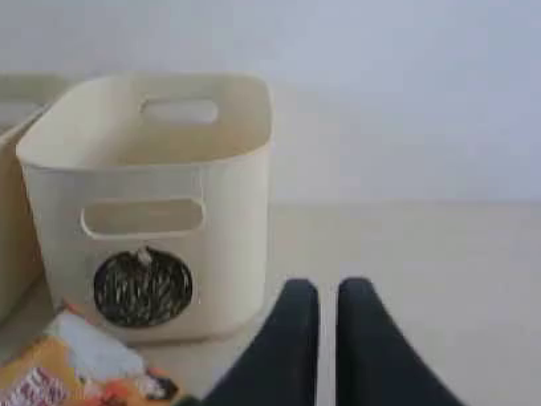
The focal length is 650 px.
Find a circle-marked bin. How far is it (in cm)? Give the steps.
Position in the image: (146, 169)
Endpoints: (32, 208), (267, 208)
Size in the image = 267 - 32 = 235 px
Physical size ≈ 15.8 cm
Depth = focal length · physical size / size in the image = 650 · 15.8 / 235 = 43.7 cm
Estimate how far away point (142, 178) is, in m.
0.42
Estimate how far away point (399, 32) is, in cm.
63.1
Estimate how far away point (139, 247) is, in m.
0.45
